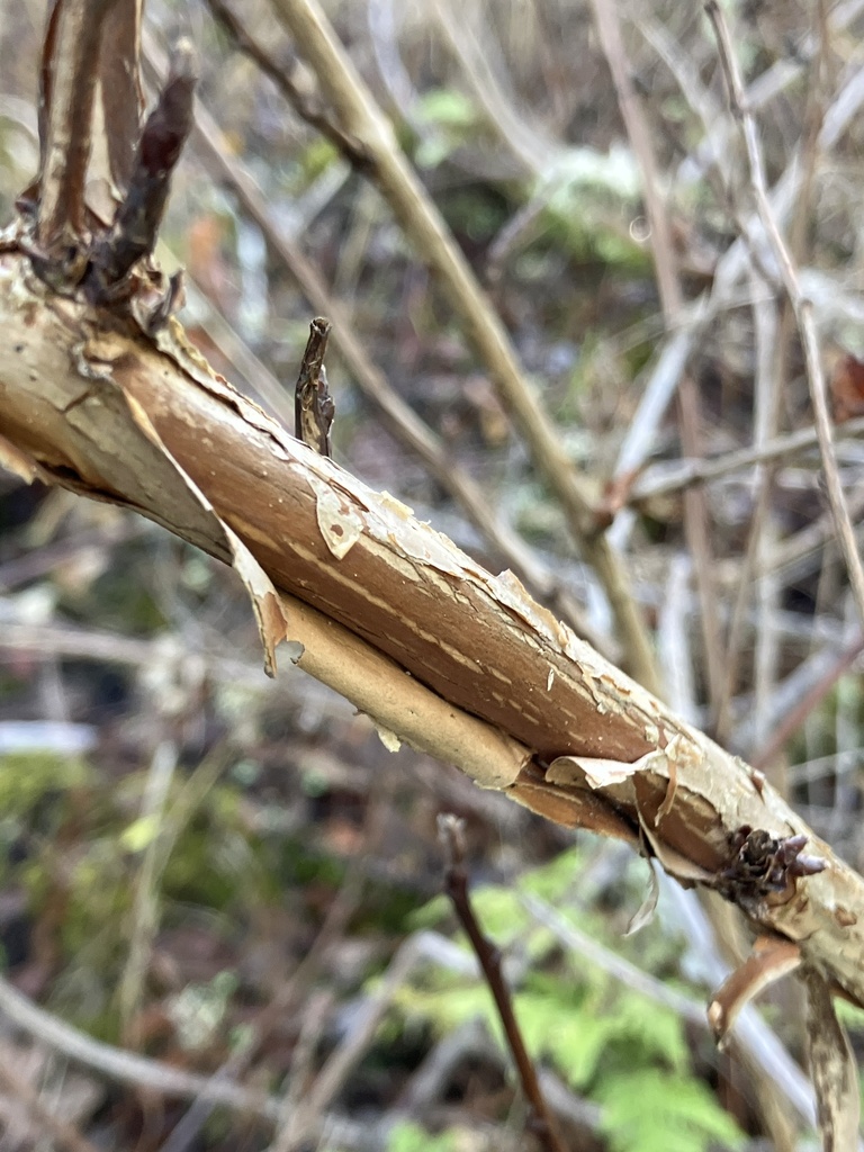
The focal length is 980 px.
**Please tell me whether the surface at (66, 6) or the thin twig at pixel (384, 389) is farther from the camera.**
That would be the thin twig at pixel (384, 389).

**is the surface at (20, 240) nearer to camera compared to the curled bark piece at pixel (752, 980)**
Yes

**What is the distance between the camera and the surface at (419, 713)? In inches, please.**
Approximately 3.5 in.

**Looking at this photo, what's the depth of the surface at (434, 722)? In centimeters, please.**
It's roughly 9.0 cm from the lens.

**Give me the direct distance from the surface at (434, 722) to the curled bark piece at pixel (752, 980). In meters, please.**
Best guess: 0.043 m.

